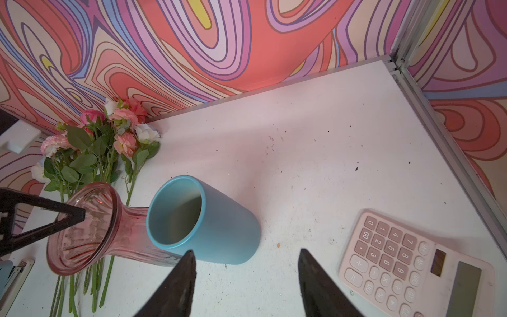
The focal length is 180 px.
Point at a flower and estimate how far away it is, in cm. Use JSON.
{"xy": [125, 144], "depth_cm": 50.7}
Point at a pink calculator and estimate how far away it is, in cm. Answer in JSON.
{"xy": [416, 279], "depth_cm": 24.9}
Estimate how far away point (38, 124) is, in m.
0.66
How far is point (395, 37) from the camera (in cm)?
45.0
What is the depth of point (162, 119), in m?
0.63
